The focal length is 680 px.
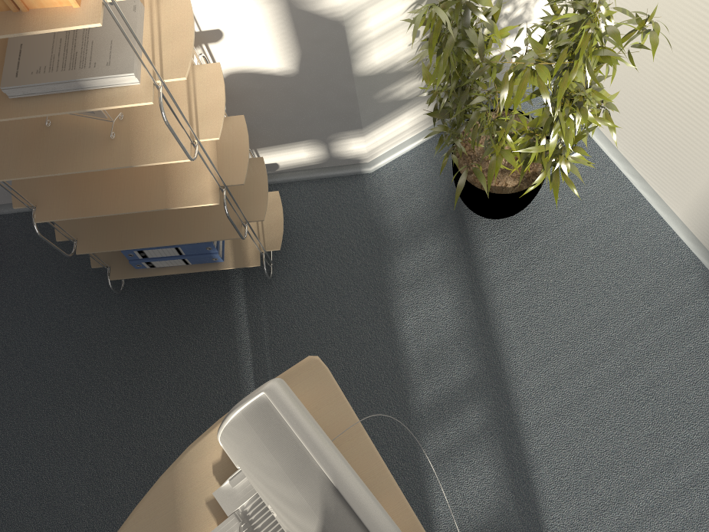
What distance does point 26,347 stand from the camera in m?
2.53

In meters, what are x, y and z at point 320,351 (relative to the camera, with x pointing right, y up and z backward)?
(-0.12, -0.30, -2.40)

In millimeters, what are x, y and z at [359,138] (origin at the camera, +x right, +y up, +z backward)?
(19, 461, -2455)

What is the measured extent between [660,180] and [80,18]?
6.41ft

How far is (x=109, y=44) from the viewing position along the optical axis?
1499 mm

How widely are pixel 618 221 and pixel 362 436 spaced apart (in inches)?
55.4

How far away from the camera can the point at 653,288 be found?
236cm

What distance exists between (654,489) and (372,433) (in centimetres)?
90

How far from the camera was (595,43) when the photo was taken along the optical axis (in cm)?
156

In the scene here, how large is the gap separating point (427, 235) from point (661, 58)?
0.96 metres

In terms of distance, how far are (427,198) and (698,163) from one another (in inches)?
36.2

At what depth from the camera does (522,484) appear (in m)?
2.18

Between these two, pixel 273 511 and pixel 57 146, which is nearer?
pixel 273 511

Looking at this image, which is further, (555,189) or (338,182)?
(338,182)

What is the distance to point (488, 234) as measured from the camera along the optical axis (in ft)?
8.18

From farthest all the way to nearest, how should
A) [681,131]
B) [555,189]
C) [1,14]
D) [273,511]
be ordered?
[681,131] > [555,189] > [273,511] > [1,14]

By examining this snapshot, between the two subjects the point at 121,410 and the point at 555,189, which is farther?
the point at 121,410

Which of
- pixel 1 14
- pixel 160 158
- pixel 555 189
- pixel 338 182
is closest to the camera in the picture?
pixel 1 14

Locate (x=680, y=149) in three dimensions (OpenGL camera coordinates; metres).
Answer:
(1.05, 0.38, -2.19)

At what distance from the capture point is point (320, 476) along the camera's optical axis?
4.60 ft

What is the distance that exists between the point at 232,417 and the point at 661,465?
57.0 inches

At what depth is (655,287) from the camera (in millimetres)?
2359

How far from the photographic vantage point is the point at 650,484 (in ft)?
7.01
